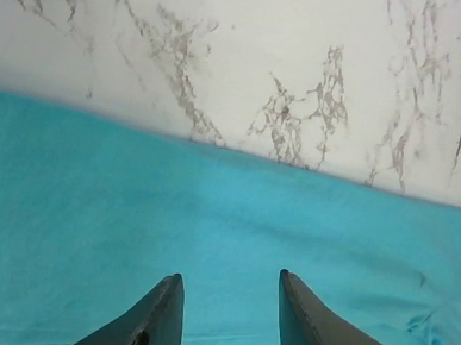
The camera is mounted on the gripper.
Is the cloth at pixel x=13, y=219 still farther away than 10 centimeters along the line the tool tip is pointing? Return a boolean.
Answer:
False
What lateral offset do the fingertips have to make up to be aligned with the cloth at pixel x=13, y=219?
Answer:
Left: 9.3 centimeters.
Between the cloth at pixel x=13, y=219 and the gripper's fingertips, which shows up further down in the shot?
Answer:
The gripper's fingertips.
